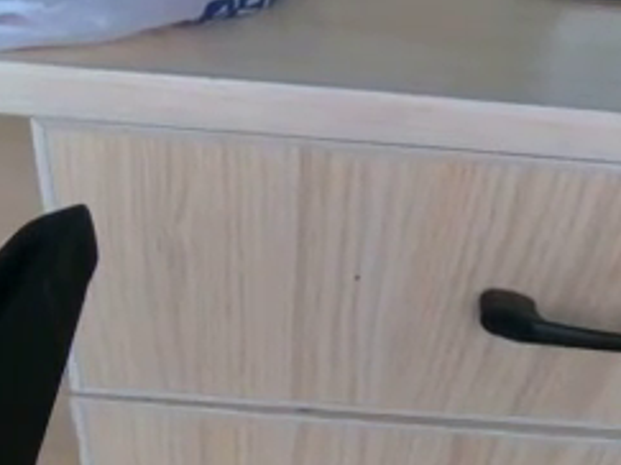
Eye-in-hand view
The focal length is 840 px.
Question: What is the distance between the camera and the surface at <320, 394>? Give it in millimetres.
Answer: 356 mm, roughly.

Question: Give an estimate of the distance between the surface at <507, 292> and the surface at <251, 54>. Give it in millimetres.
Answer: I'd say 129 mm.

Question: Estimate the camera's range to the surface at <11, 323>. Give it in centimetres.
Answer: Looks like 10 cm.

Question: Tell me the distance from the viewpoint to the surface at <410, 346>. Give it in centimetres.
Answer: Roughly 33 cm from the viewpoint.

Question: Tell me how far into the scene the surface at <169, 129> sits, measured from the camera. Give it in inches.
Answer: Depth: 11 in.

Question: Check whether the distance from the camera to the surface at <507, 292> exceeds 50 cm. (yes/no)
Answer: no

